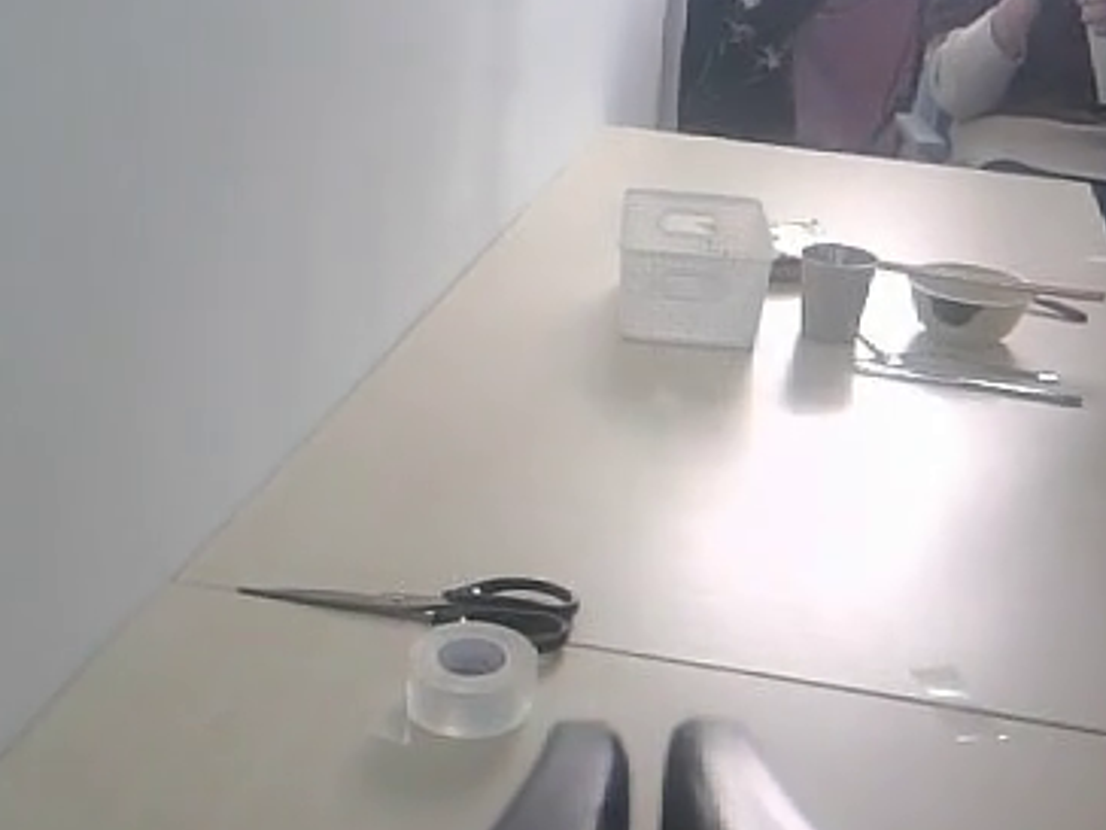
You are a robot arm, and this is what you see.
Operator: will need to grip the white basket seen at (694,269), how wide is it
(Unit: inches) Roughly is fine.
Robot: 5 inches
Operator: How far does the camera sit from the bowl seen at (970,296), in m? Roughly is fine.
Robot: 1.31 meters
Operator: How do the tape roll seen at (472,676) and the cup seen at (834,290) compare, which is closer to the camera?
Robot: The tape roll
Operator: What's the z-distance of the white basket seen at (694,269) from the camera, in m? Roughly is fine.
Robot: 1.25 meters
